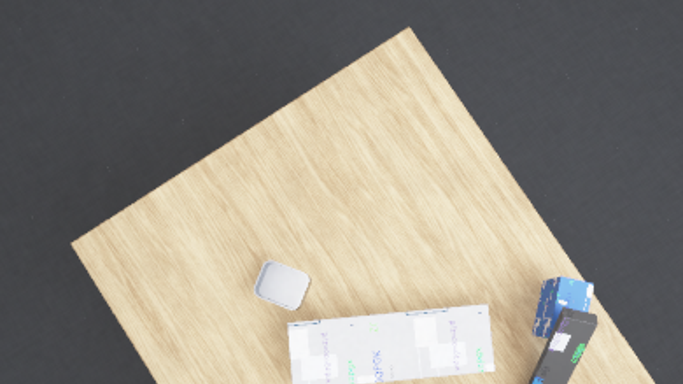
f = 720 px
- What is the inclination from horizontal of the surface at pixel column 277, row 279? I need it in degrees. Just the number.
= 0
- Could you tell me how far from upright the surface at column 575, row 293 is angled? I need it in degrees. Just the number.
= 90
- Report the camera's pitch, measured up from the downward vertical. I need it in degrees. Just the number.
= 11
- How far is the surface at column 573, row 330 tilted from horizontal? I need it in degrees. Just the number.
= 47
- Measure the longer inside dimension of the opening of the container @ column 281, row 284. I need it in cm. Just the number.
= 6.1
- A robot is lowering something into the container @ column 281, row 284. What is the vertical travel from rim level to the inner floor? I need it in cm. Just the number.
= 2.8
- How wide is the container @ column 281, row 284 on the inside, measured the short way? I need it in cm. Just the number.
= 4.8
